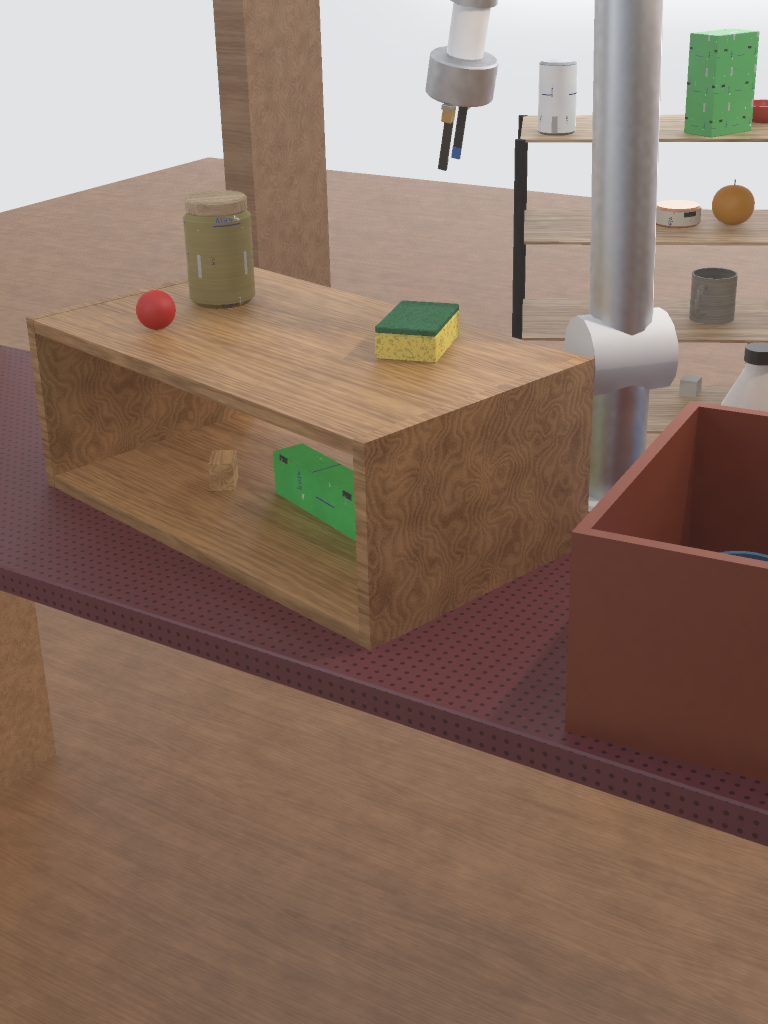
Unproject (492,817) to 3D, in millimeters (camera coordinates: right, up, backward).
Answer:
(165, -466, -2151)

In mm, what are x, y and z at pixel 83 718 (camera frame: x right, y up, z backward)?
(-518, -356, -2431)

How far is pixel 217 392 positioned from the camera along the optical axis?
4.126 feet

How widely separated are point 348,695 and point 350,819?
103.1 centimetres

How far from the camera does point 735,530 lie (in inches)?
50.13

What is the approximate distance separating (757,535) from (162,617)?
0.540 metres

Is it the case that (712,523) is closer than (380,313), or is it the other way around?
(712,523)

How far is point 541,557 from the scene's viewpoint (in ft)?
4.396

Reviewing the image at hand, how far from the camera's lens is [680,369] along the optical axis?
13.222ft

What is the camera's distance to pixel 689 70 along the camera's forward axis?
94.61 inches

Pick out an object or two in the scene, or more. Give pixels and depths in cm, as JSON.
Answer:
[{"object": "ball", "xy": [155, 309], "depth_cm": 139.8}, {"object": "sponge", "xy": [417, 331], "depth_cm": 129.6}]

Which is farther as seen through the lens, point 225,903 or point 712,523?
point 225,903

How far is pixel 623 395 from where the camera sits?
1.344 metres

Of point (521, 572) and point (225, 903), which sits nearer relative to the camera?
point (521, 572)

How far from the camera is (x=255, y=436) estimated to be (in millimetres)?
1632

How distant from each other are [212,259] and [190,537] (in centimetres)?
29.6

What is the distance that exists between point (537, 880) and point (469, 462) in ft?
3.230

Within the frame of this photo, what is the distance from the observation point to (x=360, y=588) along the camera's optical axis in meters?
1.189
